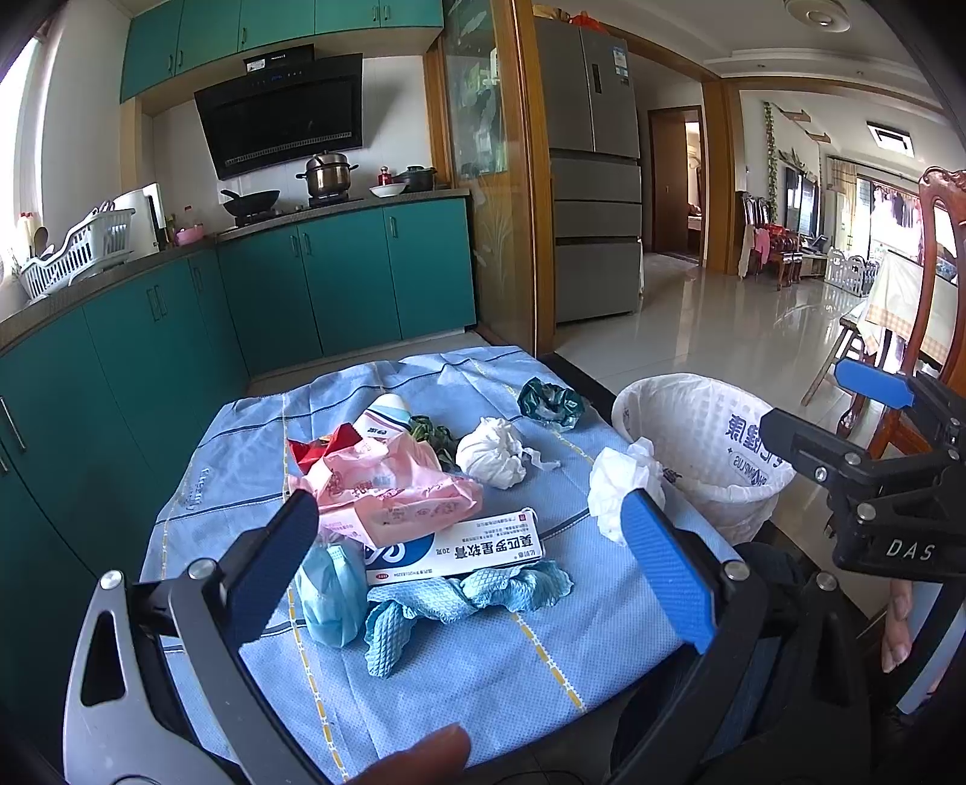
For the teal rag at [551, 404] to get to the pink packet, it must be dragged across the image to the left.
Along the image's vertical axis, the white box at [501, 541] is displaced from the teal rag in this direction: down.
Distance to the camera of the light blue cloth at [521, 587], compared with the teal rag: closer.
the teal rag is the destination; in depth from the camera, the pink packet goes farther
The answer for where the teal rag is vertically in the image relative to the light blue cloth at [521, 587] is up.
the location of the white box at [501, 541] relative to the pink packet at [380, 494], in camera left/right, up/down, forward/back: 8.8 cm right, 3.8 cm down and 0.7 cm forward
